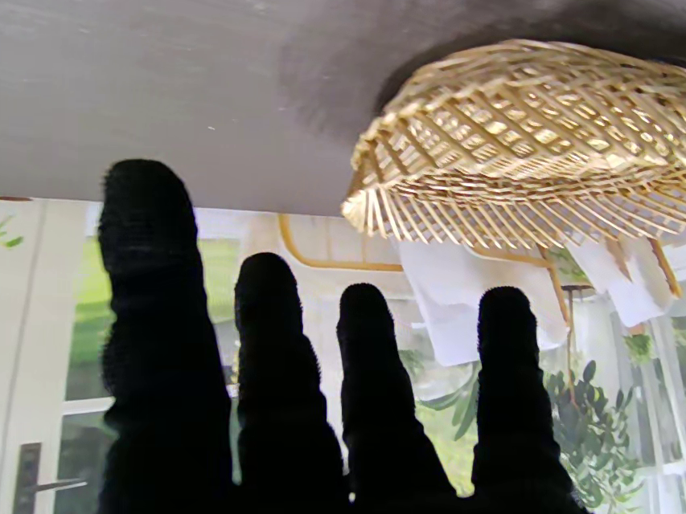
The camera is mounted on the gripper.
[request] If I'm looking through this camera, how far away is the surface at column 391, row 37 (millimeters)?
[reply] 218 mm
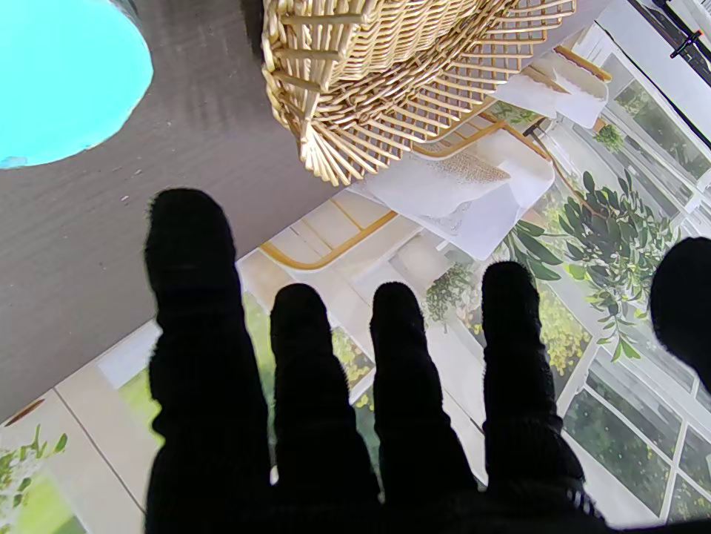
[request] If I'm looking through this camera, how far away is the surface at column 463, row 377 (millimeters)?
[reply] 526 mm
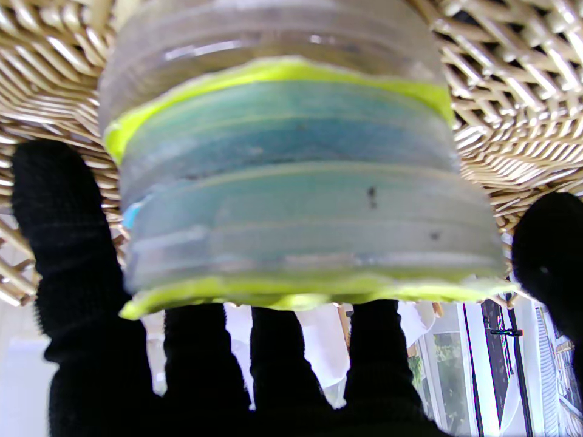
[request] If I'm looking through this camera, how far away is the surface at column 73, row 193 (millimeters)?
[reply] 69 mm
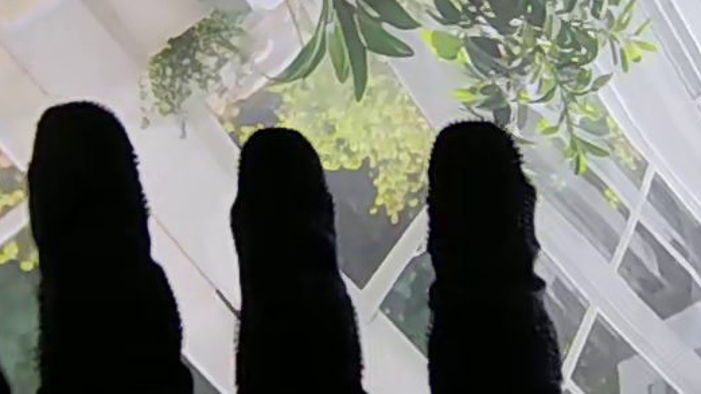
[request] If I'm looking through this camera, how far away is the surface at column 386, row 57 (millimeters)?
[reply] 669 mm
